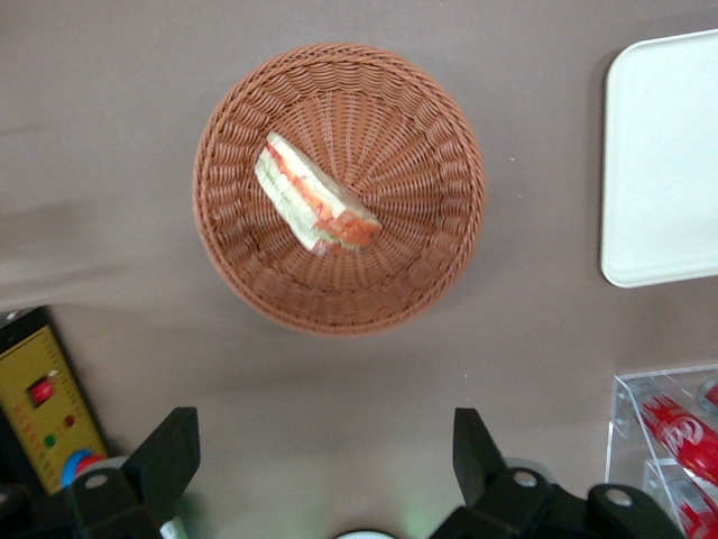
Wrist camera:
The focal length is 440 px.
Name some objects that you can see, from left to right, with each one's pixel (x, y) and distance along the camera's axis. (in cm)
1. yellow black control box: [47, 426], 49.6 cm
2. wrapped sandwich: [323, 216], 37.7 cm
3. brown wicker basket: [369, 118], 45.3 cm
4. clear acrylic box: [635, 458], 60.4 cm
5. white plastic tray: [660, 218], 49.9 cm
6. red soda bottle: [688, 439], 47.0 cm

